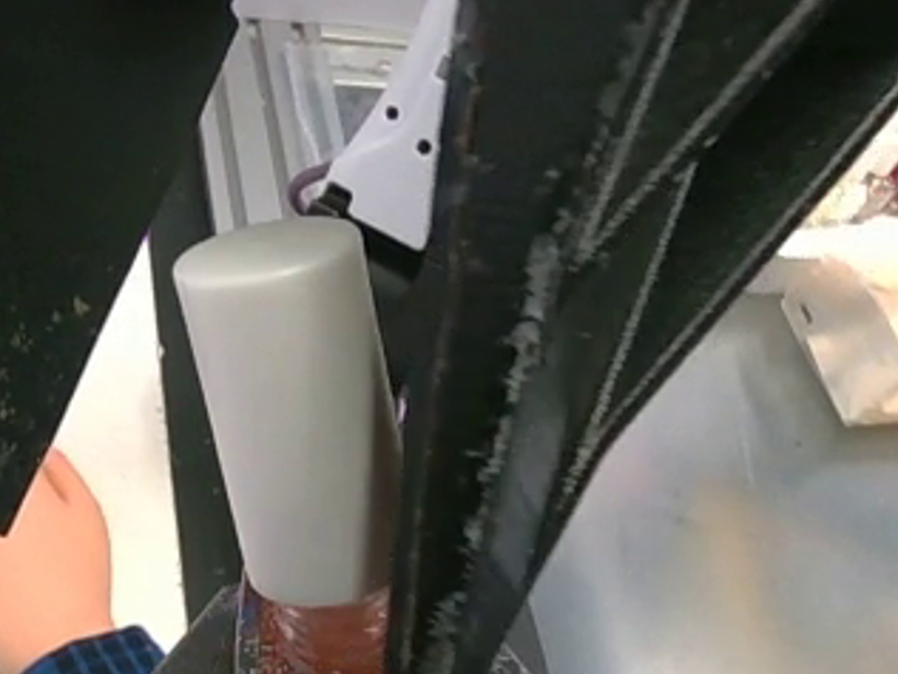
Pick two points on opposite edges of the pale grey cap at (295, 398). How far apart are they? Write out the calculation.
Physical span ≈ 3.5 cm
Opposite edges: (261, 226), (337, 605)
Span in the image = √((337 - 261)² + (605 - 226)²) = 387 px
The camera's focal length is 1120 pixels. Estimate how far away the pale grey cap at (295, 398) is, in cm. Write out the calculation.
Distance from the camera = focal length × physical span / span in the image = 1120 × 3.5 / 387 = 10.1 cm
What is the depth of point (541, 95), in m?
0.072
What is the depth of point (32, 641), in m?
0.436
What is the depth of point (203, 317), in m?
0.090
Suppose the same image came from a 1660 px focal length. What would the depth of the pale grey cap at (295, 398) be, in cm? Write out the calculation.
Distance from the camera = focal length × physical span / span in the image = 1660 × 3.5 / 387 = 15.0 cm
